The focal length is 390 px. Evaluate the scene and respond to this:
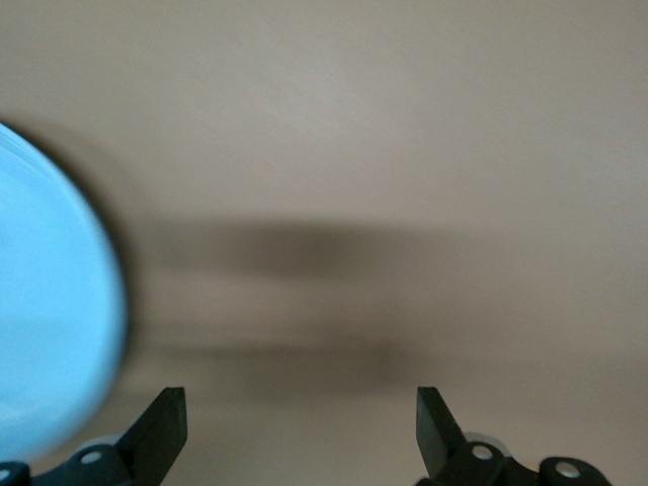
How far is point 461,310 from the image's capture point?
0.23 m

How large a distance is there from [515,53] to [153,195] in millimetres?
205

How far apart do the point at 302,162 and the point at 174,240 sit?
81 millimetres

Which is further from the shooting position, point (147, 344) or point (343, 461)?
point (343, 461)

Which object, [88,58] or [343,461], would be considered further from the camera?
[343,461]

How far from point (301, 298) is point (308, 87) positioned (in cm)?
11.3

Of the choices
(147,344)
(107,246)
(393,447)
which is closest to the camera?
(107,246)

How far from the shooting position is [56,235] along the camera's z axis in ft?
0.66

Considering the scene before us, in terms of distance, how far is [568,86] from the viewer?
207 mm

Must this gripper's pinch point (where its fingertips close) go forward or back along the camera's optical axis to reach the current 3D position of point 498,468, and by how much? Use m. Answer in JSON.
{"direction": "back", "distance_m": 0.066}

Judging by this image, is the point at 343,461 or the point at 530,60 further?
the point at 343,461

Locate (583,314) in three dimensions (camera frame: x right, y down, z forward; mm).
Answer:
(154, 40, 233)

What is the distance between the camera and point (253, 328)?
0.739 ft

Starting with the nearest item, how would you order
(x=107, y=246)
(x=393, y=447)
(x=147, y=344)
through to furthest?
(x=107, y=246)
(x=147, y=344)
(x=393, y=447)

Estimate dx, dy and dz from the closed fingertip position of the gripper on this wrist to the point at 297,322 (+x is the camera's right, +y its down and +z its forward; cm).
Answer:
(-0.7, -1.9, 6.2)

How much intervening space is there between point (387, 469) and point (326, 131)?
0.688ft

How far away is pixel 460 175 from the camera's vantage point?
0.21 metres

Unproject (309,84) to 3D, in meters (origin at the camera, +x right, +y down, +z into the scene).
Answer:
(-0.009, -0.084, 0.202)

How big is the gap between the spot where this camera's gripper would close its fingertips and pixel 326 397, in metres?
0.08

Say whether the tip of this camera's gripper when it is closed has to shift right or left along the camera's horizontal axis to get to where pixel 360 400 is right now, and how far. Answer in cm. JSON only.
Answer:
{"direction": "right", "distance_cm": 3.1}

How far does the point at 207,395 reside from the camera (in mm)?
232

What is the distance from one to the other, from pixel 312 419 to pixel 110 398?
119 millimetres

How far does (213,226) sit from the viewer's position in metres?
0.21

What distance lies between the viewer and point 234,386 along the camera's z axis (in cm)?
23.1

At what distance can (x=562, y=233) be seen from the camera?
223 mm

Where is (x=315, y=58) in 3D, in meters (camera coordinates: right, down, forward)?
(-0.006, -0.097, 0.199)

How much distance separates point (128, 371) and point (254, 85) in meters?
0.17
